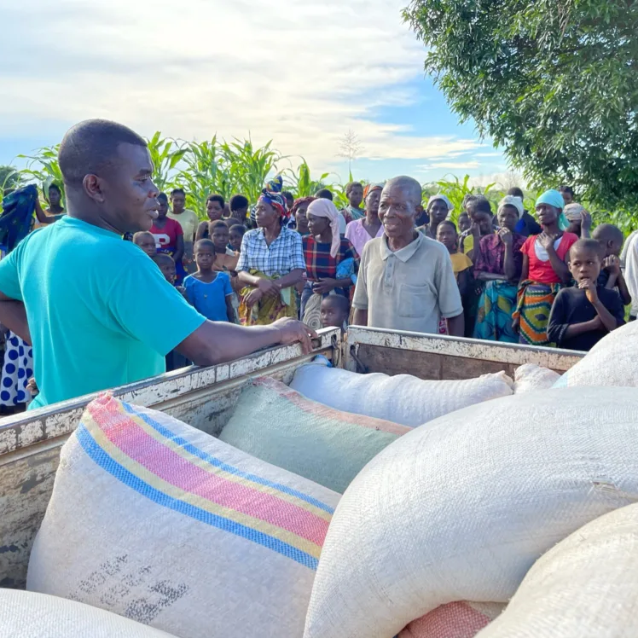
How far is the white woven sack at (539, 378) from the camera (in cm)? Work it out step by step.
Endpoints: (513, 383), (560, 375)
Physical size: about 13.7 cm
Size in the image = sqrt((560 - 513)^2 + (383 - 375)^2) = 48 px
Focal length: about 650 px
Depth = focal length * physical size / size in the image = 650 * 13.7 / 48 = 185.5 cm
